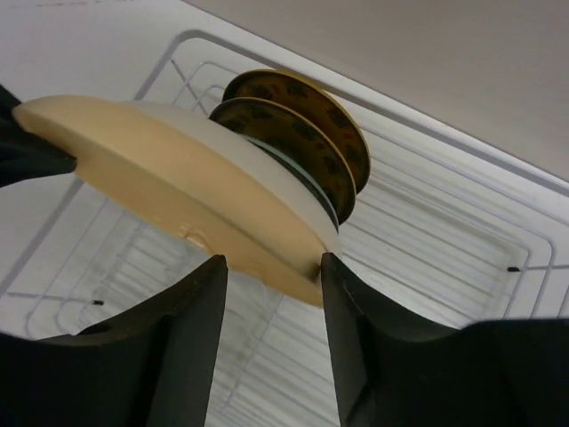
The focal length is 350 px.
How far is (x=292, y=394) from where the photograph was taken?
331 millimetres

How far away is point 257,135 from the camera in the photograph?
0.274 meters

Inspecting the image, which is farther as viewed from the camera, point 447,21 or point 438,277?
point 438,277

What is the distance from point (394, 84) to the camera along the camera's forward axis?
38.8 cm

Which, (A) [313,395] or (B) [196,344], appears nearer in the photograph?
(B) [196,344]

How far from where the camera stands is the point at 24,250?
382 mm

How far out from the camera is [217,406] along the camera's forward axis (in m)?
0.331

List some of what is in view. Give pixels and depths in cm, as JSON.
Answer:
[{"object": "cream plate", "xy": [266, 190], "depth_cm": 14.7}]

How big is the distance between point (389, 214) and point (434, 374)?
33.8 centimetres

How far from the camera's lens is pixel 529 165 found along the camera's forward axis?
0.368m

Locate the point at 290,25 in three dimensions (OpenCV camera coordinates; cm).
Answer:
(0.5, -21.8, 40.0)

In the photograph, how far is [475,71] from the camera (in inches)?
12.74

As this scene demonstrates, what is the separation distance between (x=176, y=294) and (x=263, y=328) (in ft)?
0.870

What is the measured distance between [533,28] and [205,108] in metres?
0.322

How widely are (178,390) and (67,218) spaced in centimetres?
37.9

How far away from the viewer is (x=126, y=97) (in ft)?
1.399

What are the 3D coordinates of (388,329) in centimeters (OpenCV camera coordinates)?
(2.0, 2.2, 6.8)
